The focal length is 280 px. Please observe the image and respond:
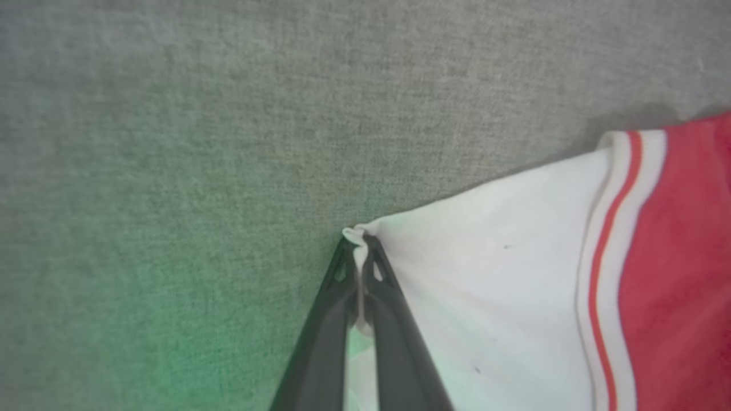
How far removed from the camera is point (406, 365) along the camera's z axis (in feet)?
0.19
